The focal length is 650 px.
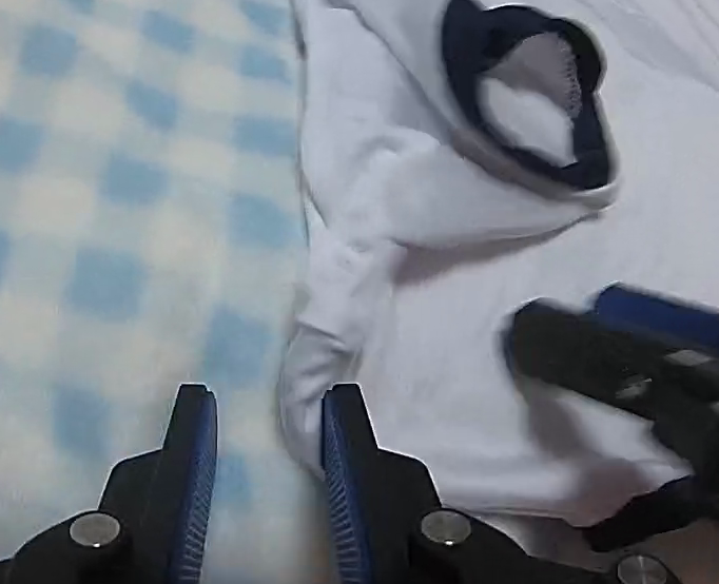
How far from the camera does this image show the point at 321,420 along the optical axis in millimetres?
120

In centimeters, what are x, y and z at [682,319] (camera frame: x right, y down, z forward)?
(9.1, 0.9, 16.7)

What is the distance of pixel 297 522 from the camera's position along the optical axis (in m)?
0.122

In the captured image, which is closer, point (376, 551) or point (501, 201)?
point (376, 551)

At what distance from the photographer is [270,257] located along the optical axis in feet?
0.475

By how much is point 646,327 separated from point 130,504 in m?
0.143

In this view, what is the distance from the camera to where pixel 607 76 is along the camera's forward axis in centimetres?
25.3

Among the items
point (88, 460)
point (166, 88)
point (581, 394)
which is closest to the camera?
point (88, 460)

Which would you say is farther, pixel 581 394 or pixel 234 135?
pixel 234 135

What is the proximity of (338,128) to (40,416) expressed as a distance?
10.2 cm

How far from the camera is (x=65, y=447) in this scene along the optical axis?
10.9cm

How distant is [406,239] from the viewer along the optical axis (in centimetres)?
15.2

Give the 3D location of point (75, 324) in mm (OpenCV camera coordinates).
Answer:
(-55, 7, 118)

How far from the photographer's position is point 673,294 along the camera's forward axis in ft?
0.685

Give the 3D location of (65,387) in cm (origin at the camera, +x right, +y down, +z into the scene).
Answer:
(-5.5, 1.9, 11.3)

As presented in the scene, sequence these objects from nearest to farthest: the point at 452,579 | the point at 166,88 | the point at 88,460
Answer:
the point at 452,579, the point at 88,460, the point at 166,88

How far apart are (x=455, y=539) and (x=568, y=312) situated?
7.6cm

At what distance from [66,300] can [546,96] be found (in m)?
0.156

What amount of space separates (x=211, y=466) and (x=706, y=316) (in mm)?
134

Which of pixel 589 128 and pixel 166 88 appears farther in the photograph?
pixel 589 128

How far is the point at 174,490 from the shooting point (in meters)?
0.089

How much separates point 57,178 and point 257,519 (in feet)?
0.272

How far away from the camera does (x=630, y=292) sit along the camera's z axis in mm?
177
